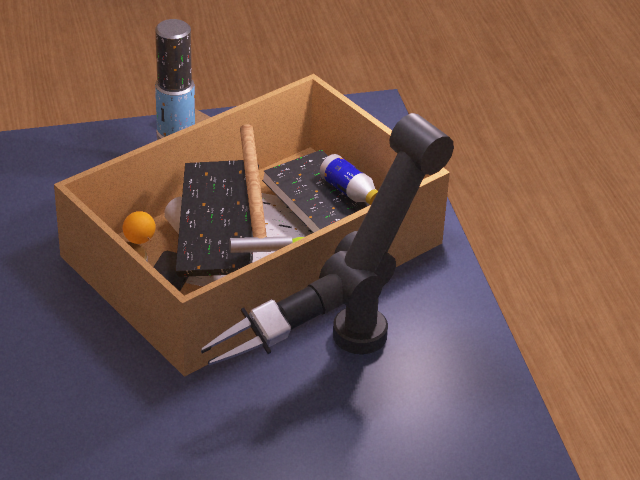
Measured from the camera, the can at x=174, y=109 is 311 centimeters away.
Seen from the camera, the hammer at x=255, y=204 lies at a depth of 295 centimeters.
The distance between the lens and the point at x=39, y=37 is 481 centimeters.
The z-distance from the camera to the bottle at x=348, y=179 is 308 centimeters.
